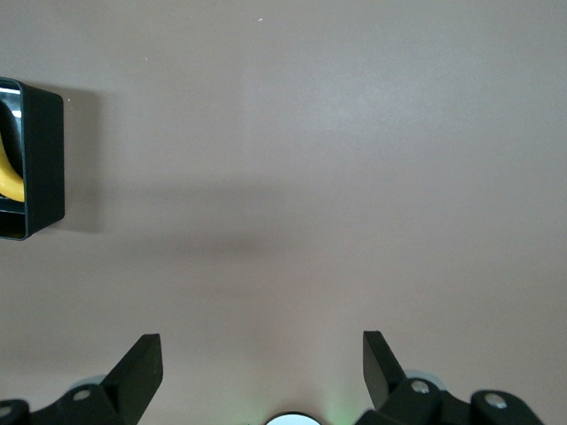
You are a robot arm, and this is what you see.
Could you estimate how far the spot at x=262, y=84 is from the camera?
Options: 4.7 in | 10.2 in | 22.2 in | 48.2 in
22.2 in
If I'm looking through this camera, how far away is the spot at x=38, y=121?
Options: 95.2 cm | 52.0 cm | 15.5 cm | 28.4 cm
52.0 cm
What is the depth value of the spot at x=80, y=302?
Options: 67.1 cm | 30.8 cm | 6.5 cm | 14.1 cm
67.1 cm
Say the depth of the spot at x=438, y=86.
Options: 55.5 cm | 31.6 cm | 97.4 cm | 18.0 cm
55.5 cm
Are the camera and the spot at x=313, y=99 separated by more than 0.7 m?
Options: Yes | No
No
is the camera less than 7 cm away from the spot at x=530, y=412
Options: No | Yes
No
